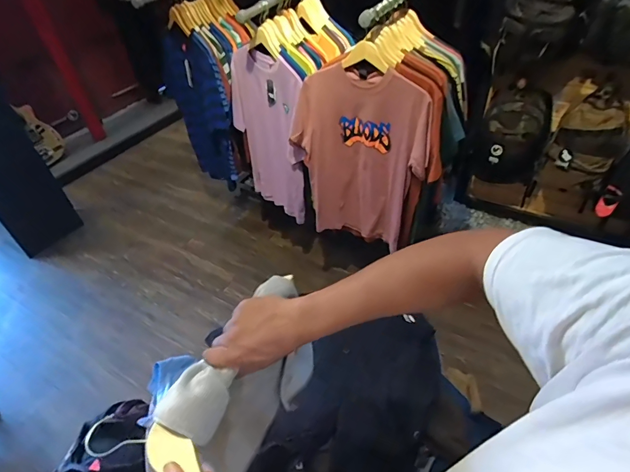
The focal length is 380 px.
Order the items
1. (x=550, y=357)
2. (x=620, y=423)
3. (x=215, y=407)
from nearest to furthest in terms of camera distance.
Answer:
1. (x=620, y=423)
2. (x=550, y=357)
3. (x=215, y=407)

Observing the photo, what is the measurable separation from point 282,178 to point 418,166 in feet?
2.267

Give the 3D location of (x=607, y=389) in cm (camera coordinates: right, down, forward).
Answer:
(20.3, 10.6, 26.1)

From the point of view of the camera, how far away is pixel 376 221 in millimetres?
1552

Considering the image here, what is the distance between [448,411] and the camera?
0.884 metres

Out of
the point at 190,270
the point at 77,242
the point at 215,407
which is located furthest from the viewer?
the point at 77,242

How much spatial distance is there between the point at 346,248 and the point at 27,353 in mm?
1595

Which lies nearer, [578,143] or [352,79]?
[352,79]

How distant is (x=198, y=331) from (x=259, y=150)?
93.1cm

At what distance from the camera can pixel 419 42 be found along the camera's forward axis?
1.273 metres

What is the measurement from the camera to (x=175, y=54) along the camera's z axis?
1.757 metres

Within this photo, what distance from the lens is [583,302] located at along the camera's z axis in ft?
0.986

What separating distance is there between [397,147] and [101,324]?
63.74 inches

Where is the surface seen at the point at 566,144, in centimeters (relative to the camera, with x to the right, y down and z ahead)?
(104.0, -38.0, 156.0)

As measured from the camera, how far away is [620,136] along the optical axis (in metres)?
1.461

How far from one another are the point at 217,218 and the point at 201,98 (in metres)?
0.840

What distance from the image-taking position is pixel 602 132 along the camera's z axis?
4.800 feet

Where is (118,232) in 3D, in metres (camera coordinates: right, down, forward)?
(-1.276, -0.020, 2.445)

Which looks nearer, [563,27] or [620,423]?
[620,423]

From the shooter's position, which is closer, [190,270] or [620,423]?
[620,423]

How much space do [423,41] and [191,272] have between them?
1592 millimetres

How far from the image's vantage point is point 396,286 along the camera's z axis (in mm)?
447

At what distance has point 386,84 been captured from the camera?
118.1cm
